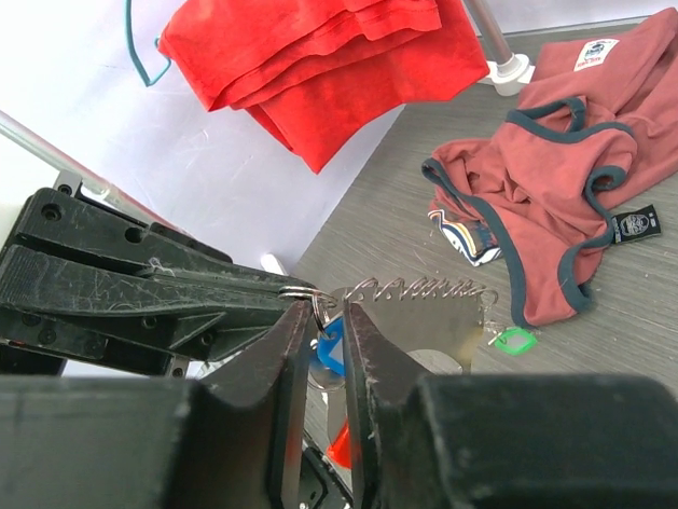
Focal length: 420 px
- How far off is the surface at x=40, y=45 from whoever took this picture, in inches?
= 21.8
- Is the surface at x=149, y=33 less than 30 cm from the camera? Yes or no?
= no
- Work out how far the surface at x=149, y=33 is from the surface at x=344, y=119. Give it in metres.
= 0.314
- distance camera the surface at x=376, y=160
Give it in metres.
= 0.795
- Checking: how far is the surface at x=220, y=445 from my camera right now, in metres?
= 0.043
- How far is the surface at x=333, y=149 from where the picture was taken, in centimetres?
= 62.4
